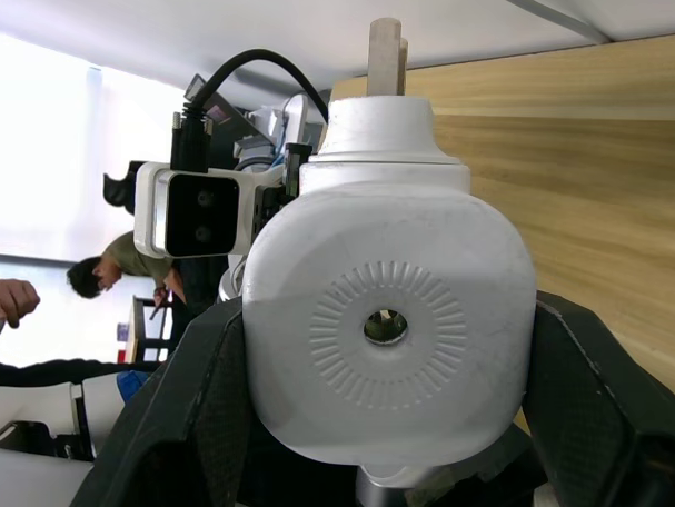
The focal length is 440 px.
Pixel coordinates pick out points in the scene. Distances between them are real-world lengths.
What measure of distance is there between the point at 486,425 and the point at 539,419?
1.0 cm

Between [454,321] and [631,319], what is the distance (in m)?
0.32

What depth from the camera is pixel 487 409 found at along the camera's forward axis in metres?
0.08

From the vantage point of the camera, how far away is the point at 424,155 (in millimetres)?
87

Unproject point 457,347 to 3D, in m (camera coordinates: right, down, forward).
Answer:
(0.023, 0.018, 0.082)

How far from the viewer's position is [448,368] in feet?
0.27

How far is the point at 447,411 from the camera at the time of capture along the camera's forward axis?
8.5 cm

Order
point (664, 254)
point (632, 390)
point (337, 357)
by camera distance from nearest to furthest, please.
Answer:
point (632, 390) < point (337, 357) < point (664, 254)

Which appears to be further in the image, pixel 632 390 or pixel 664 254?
pixel 664 254

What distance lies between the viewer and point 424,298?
0.08 metres

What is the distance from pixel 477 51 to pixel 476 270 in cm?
44.3

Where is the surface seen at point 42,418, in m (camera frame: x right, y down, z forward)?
(-0.224, 0.126, 0.328)

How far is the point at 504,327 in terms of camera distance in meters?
0.08

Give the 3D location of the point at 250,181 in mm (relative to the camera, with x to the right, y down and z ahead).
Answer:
(-49, -41, 250)

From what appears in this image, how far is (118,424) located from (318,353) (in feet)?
0.12

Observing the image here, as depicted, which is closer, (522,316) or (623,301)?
(522,316)

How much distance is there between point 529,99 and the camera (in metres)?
0.42

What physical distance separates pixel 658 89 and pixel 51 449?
1.738 ft

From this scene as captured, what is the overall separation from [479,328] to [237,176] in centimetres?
19.1

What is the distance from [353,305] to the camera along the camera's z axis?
0.08m

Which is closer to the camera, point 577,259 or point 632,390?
point 632,390

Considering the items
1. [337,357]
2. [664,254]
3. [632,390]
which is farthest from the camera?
[664,254]

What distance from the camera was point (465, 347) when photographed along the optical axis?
82mm
